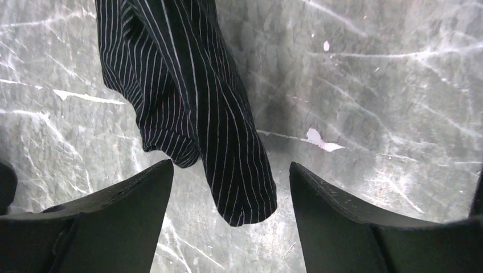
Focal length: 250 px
What's the approach-axis offset to the striped cloth at (151, 67) from the fingertips in mm? 76
Work out how far left or right the striped cloth at (151, 67) is from the claw. Report lengths in mm. Use signs: + is right. -62
